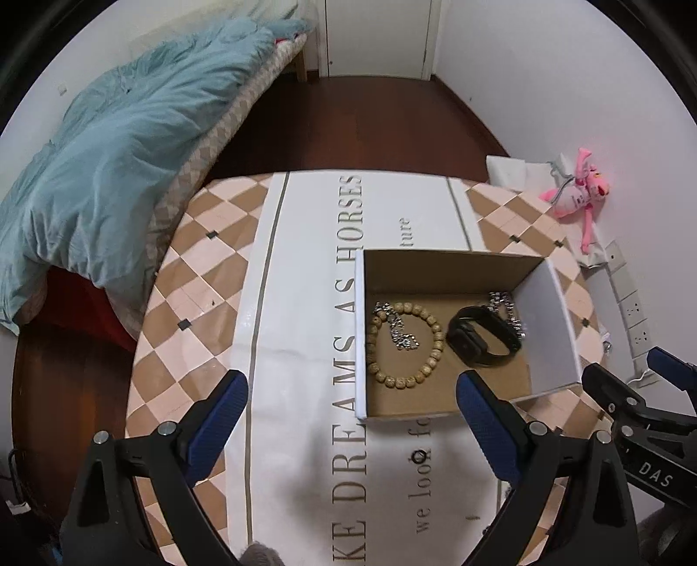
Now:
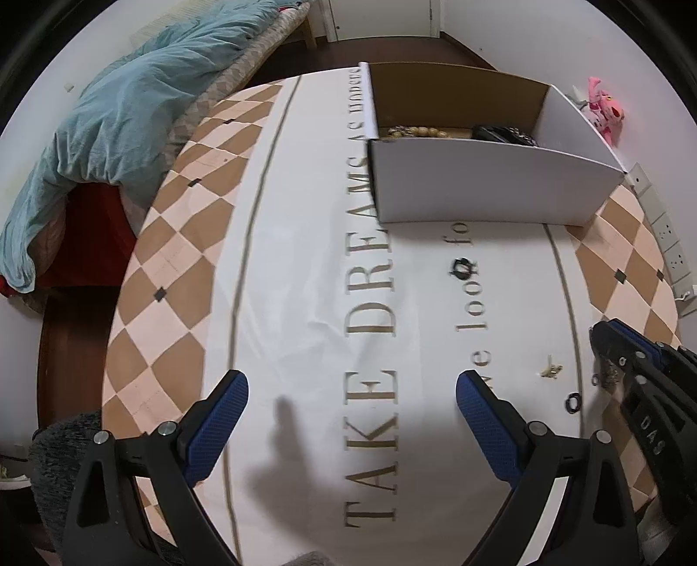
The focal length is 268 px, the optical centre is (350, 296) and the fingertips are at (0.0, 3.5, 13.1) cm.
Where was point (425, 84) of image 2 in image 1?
[419, 266]
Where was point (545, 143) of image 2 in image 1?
[522, 310]
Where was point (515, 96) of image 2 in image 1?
[501, 267]
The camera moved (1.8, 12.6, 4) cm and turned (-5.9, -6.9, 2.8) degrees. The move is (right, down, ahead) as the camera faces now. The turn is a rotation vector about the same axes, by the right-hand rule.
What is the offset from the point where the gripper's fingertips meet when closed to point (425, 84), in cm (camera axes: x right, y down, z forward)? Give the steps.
Same point in image 1: (419, 266)
Lens distortion: too large to triangulate
Depth by eye ≈ 16.3 cm
Right of the camera ≈ 6.2 cm
Down from the camera ≈ -17.5 cm
Offset = (right, down, depth) − fingertips = (6.2, -17.5, 16.3) − (0.0, 3.5, 13.1) = (6.2, -21.0, 3.2) cm
Would closing now pinch that exact spot? no
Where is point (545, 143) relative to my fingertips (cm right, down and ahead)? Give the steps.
Same point in image 1: (522, 310)
Lens distortion: too large to triangulate
Depth by eye ≈ 17.4 cm
Right of the camera ≈ 18.7 cm
Down from the camera ≈ -14.7 cm
Offset = (right, down, depth) − fingertips = (18.7, -14.7, 17.4) − (0.0, 3.5, 13.1) = (18.7, -18.2, 4.3) cm
Would closing now pinch that exact spot? no
